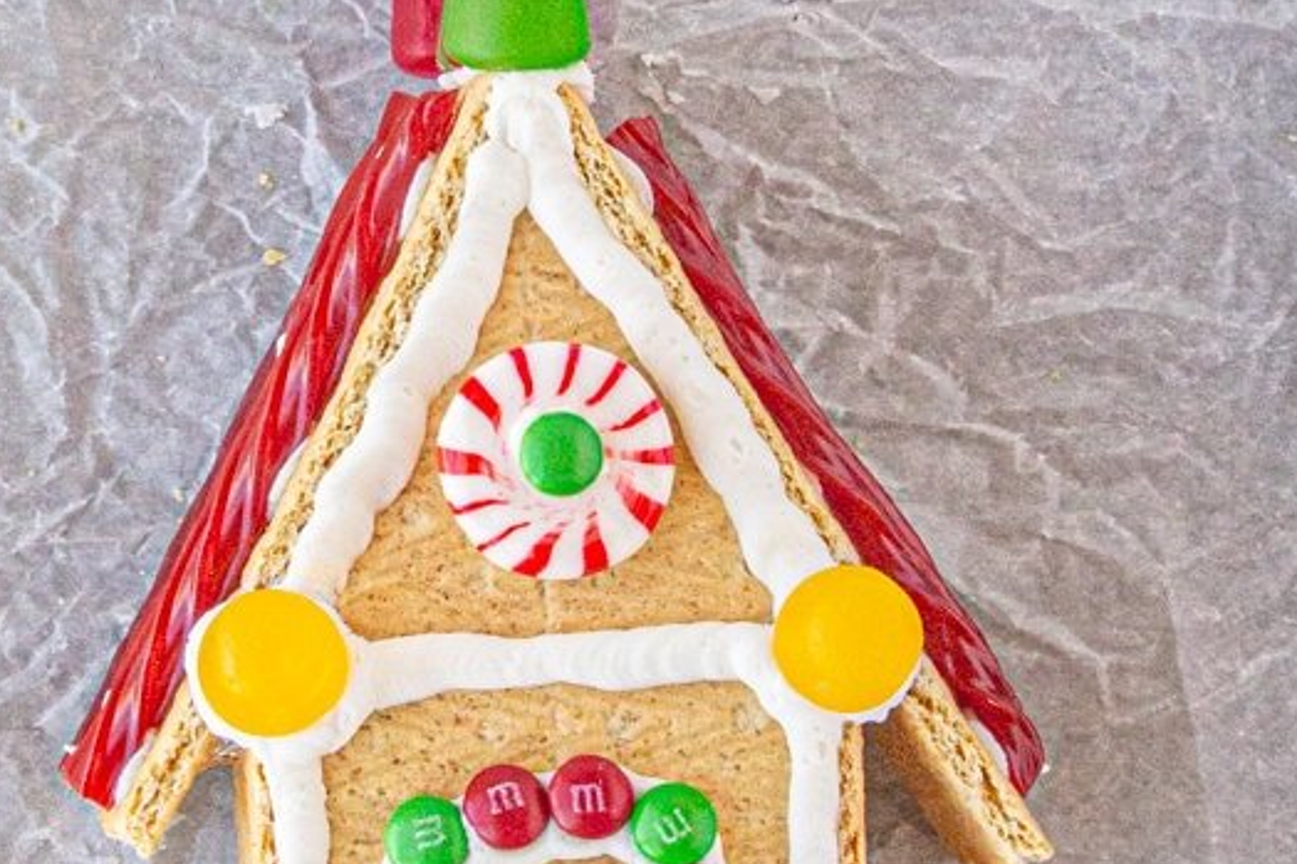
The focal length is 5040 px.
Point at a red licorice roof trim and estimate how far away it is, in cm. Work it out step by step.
Location: (263, 436)
Edge pixels: (85, 793), (441, 87)
Span in pixels = sqrt((441 - 85)**2 + (793 - 87)**2) = 791 px
Real span ~ 8.5 cm
Distance from the camera = focal length * real span / span in pixels = 5040 * 8.5 / 791 = 54.2 cm
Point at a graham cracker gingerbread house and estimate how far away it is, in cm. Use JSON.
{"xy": [548, 686], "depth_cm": 53.0}
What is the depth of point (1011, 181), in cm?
59.1
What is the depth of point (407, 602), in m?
0.529
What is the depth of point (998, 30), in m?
0.592
